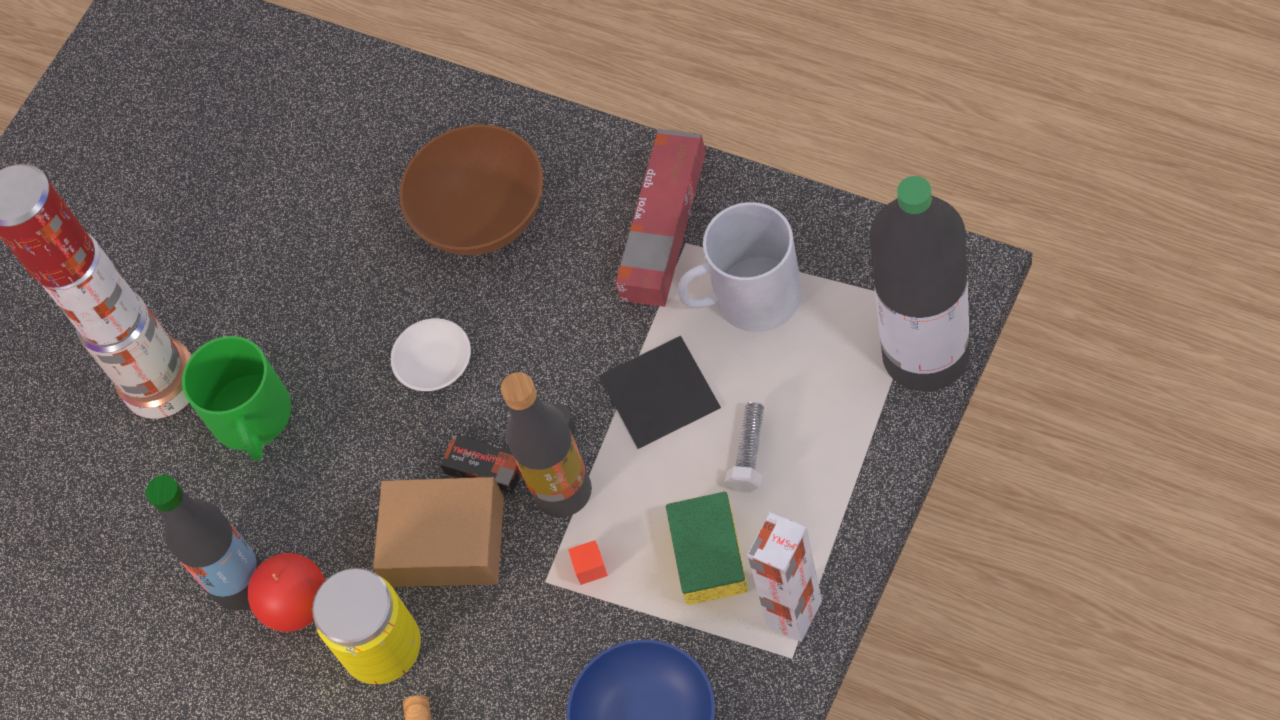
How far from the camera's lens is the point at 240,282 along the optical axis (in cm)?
235.0

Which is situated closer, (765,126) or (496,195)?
(496,195)

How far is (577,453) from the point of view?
2.100 meters

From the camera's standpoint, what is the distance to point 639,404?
86.81 inches

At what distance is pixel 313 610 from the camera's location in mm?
2031

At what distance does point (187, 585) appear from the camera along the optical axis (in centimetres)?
219.1

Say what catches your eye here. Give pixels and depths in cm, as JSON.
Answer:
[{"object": "bottle", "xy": [544, 450], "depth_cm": 203.6}]

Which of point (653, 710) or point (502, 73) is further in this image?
point (502, 73)

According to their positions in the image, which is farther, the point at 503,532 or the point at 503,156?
the point at 503,156

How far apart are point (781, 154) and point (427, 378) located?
3.542ft

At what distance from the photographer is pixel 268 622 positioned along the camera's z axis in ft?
6.918

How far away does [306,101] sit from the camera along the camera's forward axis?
245.0 cm

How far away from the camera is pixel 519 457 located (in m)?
2.049

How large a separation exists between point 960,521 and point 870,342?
2.450 feet

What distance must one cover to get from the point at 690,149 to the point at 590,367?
260mm

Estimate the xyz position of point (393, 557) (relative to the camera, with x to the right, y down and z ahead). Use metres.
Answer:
(-0.241, 0.193, 2.115)

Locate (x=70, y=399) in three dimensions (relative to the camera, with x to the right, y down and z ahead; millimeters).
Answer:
(-608, 42, 2314)

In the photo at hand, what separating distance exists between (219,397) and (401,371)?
19.9 centimetres
